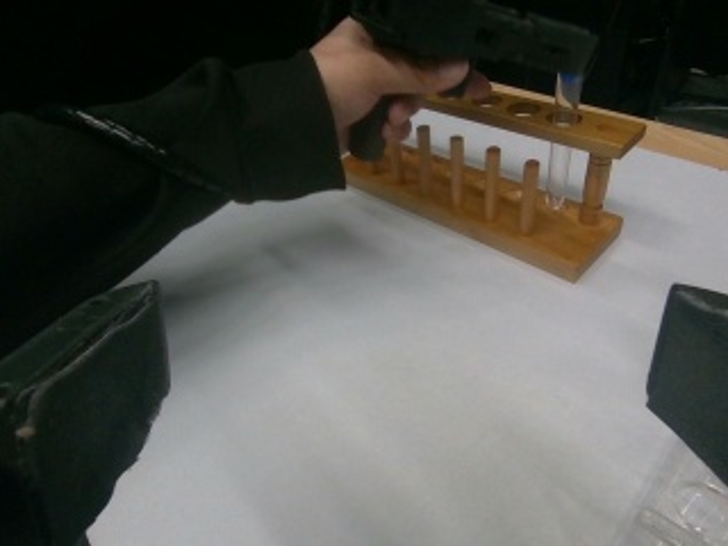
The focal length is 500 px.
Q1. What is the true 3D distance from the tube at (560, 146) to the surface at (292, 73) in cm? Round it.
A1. 18

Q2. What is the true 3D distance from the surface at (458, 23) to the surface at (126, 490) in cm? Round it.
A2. 29

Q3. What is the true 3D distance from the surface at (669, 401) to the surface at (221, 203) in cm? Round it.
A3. 26

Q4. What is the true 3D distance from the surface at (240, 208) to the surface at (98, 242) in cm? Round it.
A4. 19

